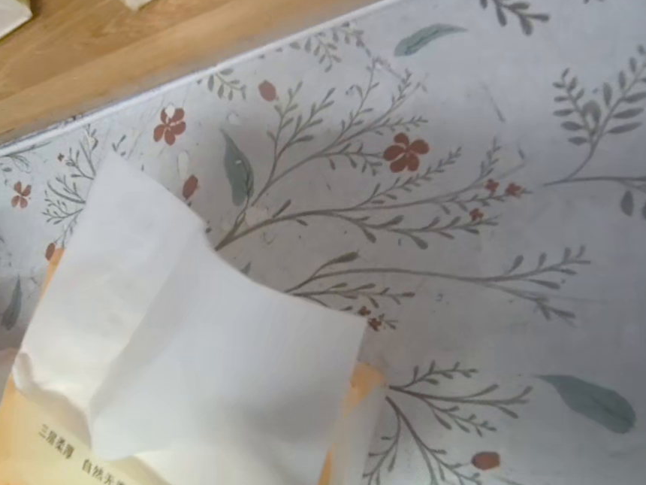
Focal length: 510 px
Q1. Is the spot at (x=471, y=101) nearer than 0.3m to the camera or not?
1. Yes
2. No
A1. 1

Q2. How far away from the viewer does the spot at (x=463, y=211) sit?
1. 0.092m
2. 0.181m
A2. 2

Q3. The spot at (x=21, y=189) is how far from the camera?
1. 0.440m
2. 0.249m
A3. 2

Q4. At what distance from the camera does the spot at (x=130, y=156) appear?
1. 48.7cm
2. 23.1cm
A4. 2

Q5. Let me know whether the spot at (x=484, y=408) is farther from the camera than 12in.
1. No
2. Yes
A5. 1

